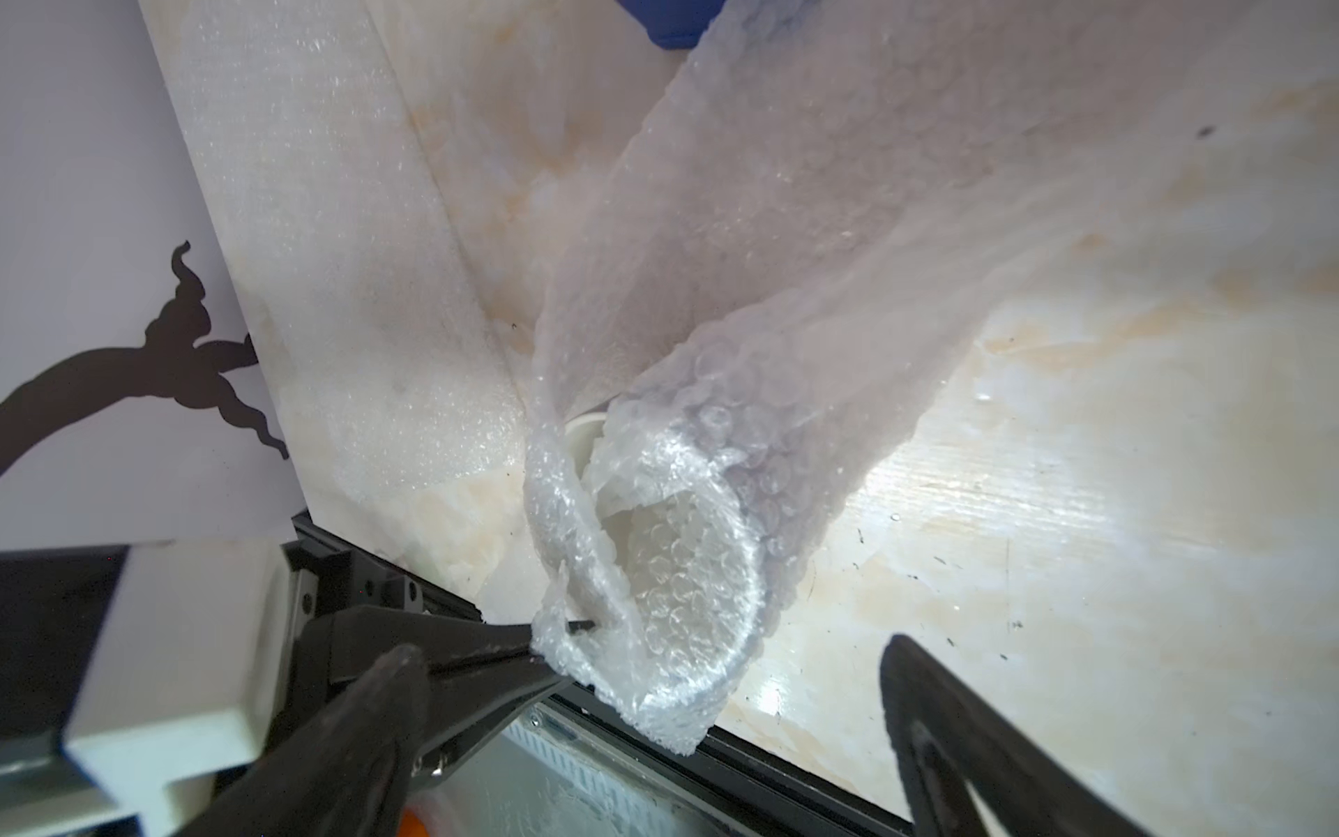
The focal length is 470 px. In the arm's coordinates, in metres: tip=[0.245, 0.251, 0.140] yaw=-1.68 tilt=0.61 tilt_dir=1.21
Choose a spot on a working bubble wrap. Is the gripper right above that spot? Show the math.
Working bubble wrap: pixel (760, 289)
Spot straight below the gripper: (742, 564)
Gap right in the image ~ -0.036 m, after correcting for the viewing angle (in raw pixels, the point is right of the landing spot)
Gap up in the image ~ 0.060 m
Image right, in the arm's axes = (cos(yaw), sin(yaw)) = (cos(-1.68), sin(-1.68)) = (-0.109, -0.994)
Image up, in the arm's axes = (-sin(yaw), cos(yaw)) = (0.994, -0.109)
Move = gap right * image right + gap up * image up = -0.036 * (-0.109, -0.994) + 0.060 * (0.994, -0.109) = (0.064, 0.029) m
Target = tip + move = (0.245, 0.251) + (0.064, 0.029) = (0.309, 0.280) m
Length of the move = sqrt(0.064**2 + 0.029**2) = 0.070 m
Lined up (within 0.02 m)? 0.070 >= 0.02, so no
